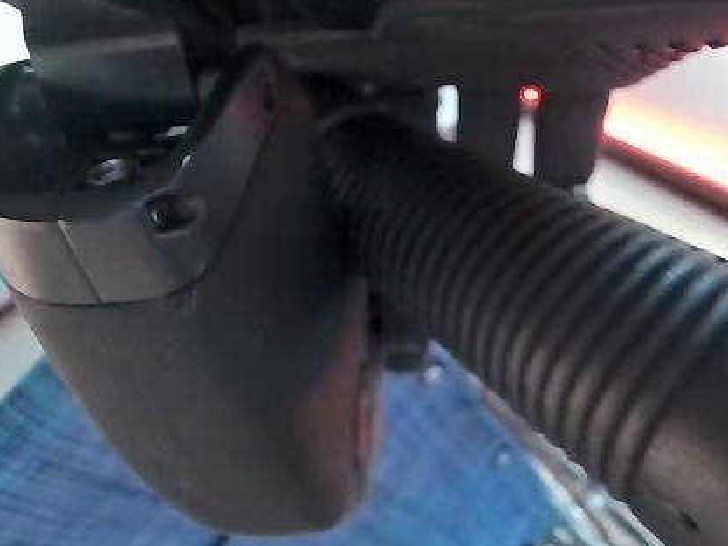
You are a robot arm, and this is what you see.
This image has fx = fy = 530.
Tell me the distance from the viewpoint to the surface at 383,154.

Roughly 9 cm from the viewpoint.

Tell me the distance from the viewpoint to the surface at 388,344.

Roughly 10 cm from the viewpoint.

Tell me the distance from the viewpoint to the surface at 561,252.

Roughly 6 cm from the viewpoint.

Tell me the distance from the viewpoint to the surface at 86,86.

Roughly 6 cm from the viewpoint.

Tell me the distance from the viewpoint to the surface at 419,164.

Roughly 8 cm from the viewpoint.

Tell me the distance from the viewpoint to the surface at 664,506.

Roughly 5 cm from the viewpoint.

